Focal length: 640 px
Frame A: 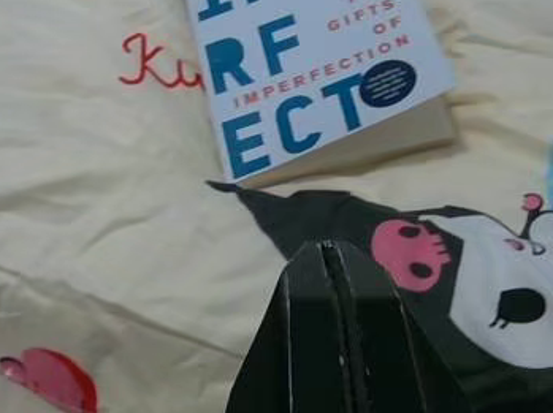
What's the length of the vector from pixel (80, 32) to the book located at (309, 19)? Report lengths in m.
0.147 m

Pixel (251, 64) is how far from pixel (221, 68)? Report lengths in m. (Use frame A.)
0.020 m

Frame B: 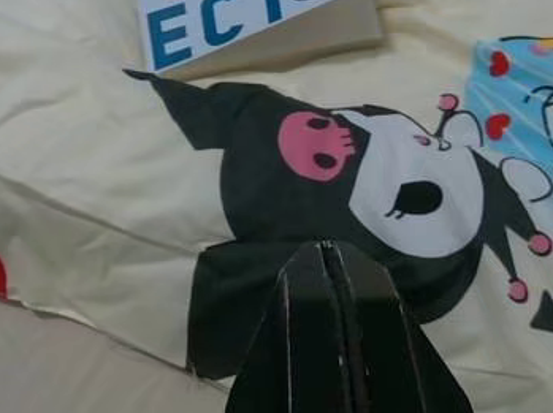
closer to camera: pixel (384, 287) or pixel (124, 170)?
Pixel (384, 287)

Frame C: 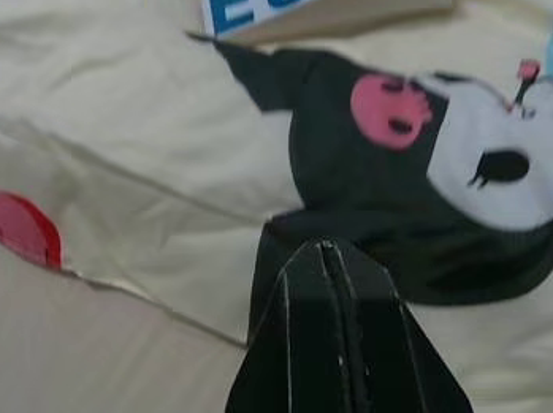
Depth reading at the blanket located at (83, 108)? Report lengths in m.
0.300 m

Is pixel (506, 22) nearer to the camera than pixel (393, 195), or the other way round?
Pixel (393, 195)

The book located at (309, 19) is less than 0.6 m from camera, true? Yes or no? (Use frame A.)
Yes

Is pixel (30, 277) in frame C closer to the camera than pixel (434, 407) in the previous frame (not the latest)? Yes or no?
No

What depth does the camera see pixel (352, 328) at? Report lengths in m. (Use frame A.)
0.081 m

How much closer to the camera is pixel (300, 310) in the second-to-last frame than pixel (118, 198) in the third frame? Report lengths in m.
0.222 m

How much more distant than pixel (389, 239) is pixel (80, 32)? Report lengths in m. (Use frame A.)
0.084 m

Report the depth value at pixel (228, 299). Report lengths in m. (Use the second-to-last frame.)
0.311 m

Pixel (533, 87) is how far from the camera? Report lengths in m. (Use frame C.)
0.312 m

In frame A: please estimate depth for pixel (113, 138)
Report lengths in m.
0.365 m

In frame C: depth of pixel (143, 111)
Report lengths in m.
0.297 m

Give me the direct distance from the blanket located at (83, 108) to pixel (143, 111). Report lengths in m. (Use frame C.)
0.029 m

